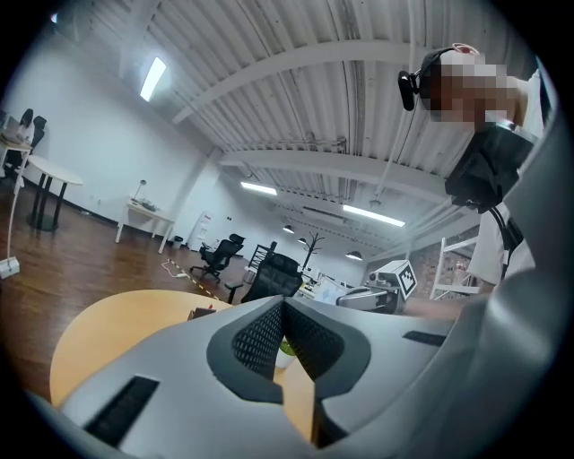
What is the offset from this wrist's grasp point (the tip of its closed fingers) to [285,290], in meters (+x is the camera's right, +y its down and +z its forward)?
(0.017, 0.639, 1.222)

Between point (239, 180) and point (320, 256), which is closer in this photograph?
point (239, 180)

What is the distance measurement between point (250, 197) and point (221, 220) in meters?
1.553

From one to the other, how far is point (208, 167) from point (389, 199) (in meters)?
4.549

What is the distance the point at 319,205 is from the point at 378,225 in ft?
6.027

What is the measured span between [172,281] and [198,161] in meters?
3.063

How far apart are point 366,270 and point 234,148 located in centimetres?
605.5

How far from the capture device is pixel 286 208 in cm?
533.6

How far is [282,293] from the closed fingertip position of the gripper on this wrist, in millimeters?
1382

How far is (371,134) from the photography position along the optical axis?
143.4 cm

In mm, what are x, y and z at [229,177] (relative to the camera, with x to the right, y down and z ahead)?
(-1826, -1629, 4253)

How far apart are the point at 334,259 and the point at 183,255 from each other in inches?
196.73

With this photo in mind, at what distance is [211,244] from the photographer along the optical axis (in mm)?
4397

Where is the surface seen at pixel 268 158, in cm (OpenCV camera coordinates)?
(-30.4, -140.1, 264.6)

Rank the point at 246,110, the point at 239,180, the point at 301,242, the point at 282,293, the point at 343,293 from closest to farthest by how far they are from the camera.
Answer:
1. the point at 343,293
2. the point at 282,293
3. the point at 246,110
4. the point at 239,180
5. the point at 301,242

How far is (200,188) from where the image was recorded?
10.724 ft

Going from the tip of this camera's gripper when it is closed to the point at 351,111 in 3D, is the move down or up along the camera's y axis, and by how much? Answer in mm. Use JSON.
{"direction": "up", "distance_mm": 1463}

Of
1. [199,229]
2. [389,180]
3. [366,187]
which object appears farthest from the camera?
[199,229]

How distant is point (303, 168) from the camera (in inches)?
92.81

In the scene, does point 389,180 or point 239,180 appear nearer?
point 389,180

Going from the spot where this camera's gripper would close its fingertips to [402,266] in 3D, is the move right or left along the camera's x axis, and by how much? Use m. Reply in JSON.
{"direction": "right", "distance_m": 0.254}

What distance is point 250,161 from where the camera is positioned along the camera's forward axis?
9.316 ft

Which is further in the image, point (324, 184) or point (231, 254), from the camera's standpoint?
point (324, 184)

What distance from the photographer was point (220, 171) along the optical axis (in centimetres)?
362.7

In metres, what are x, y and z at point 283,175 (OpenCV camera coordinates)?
(0.018, -1.376, 3.589)

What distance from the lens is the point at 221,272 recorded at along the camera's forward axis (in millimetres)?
3130

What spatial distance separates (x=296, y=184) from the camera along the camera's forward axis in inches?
150.13
